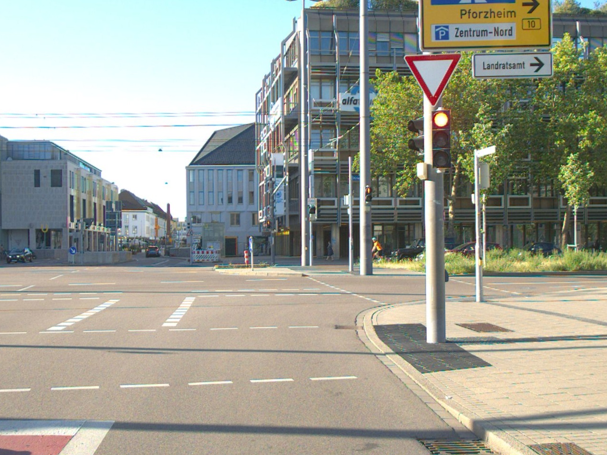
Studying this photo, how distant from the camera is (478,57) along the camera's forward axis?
13342 mm

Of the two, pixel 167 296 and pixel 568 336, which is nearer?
pixel 568 336

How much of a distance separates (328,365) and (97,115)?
1043 inches

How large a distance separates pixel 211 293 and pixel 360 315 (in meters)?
6.69

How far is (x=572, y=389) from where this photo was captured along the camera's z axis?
7581 mm

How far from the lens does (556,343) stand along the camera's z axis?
35.1 feet

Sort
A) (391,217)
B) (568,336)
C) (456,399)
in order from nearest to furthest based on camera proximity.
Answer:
1. (456,399)
2. (568,336)
3. (391,217)

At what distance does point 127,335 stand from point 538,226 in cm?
6647

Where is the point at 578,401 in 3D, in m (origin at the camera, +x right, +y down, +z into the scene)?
(2.52, 1.52, 7.10)

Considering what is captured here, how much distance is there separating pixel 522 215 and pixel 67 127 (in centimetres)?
4545

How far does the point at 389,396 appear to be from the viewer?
7.61m

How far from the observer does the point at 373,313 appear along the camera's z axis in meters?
15.7

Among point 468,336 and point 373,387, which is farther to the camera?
point 468,336

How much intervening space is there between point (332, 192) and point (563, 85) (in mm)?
23438

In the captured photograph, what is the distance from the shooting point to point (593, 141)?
55.7 metres

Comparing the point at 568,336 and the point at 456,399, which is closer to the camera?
the point at 456,399

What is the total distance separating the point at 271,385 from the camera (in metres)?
8.01

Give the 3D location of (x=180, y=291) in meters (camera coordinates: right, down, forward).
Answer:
(-3.55, 1.76, 21.88)

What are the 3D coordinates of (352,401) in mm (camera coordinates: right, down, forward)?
(467, 1597, 7388)

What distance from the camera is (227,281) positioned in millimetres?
25850

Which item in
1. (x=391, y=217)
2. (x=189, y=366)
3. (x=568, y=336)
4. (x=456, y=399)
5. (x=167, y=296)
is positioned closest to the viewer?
(x=456, y=399)

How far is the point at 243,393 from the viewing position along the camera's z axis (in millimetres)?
7627

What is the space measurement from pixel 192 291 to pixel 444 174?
5004cm
